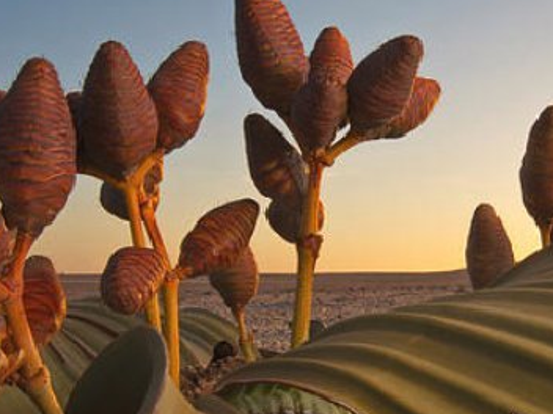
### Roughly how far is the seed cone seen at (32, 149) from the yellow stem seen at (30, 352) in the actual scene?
7.7 centimetres

